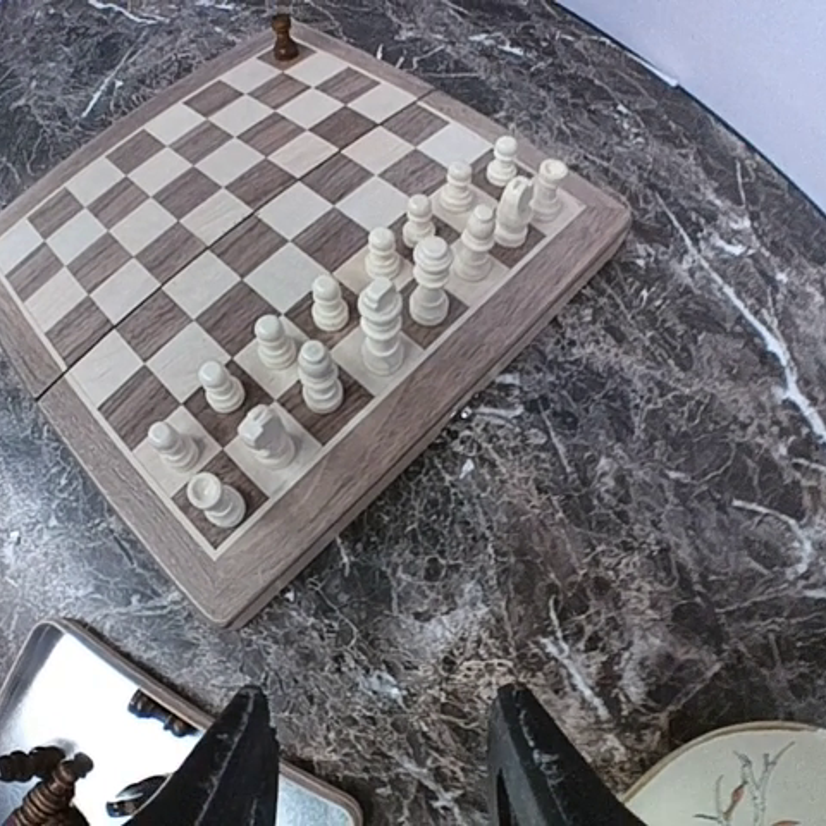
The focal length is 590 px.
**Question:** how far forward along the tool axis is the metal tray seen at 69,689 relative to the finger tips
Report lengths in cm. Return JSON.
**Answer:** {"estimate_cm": 8.7}

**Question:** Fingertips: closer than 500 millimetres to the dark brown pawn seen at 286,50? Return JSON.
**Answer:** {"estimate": true}

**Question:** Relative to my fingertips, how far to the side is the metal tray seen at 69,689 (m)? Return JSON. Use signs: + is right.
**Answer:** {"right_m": -0.143}

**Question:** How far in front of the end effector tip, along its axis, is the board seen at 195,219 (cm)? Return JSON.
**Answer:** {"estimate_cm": 24.3}

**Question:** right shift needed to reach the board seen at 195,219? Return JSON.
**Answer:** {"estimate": false}

